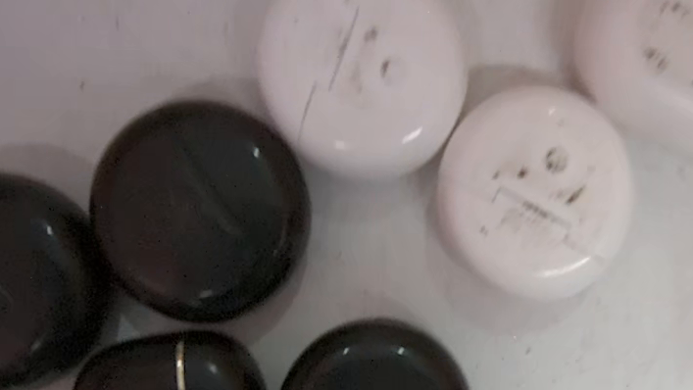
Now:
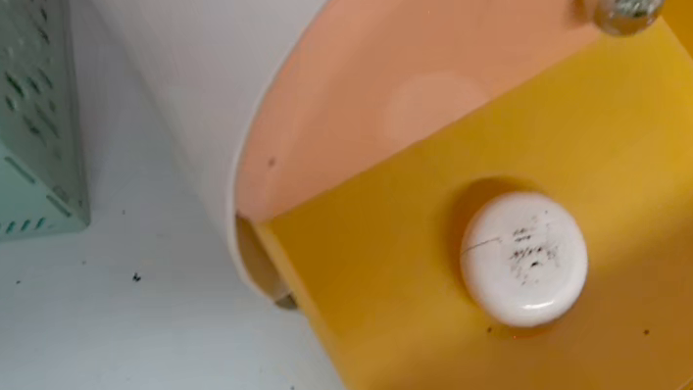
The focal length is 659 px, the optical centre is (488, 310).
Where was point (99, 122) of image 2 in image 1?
out of view
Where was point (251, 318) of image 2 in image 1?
out of view
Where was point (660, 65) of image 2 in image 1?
out of view
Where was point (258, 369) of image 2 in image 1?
out of view
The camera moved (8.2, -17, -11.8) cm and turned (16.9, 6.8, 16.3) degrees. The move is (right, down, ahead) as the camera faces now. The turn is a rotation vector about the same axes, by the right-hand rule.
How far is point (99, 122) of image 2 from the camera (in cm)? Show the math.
Match in image 1: out of view, so can't triangulate
Estimated depth ≈ 35.0 cm
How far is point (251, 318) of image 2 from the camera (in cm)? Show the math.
Match in image 1: out of view, so can't triangulate
Estimated depth ≈ 34.0 cm
